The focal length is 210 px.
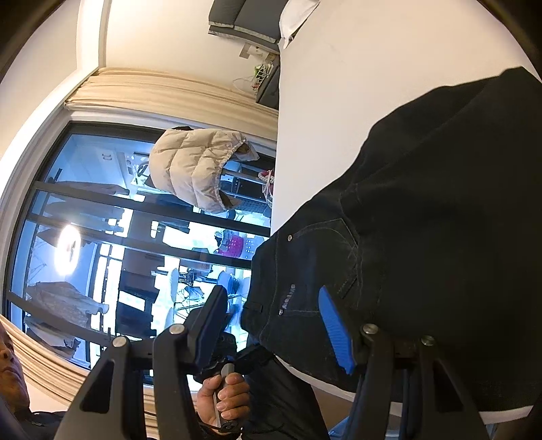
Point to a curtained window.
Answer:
(102,237)

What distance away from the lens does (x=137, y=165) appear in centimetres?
182.1

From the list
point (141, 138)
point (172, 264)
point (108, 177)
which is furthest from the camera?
point (172, 264)

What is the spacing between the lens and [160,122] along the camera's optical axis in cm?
137.2

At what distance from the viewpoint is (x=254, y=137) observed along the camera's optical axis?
5.478ft

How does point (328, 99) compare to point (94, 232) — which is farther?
point (94, 232)

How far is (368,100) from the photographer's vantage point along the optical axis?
0.23 m

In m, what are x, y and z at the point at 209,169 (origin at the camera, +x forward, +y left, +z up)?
(1.156, 0.376, 0.372)

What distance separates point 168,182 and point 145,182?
1.28m

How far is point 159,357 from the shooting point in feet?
0.19

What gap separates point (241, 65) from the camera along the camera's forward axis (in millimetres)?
1491

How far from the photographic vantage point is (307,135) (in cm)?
41.1

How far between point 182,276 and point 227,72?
8.102 ft

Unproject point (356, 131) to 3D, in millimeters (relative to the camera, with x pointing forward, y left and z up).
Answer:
(256, -120, 144)

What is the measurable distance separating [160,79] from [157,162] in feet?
3.29

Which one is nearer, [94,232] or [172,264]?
[94,232]

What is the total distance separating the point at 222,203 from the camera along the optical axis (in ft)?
4.29

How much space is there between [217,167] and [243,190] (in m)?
0.63
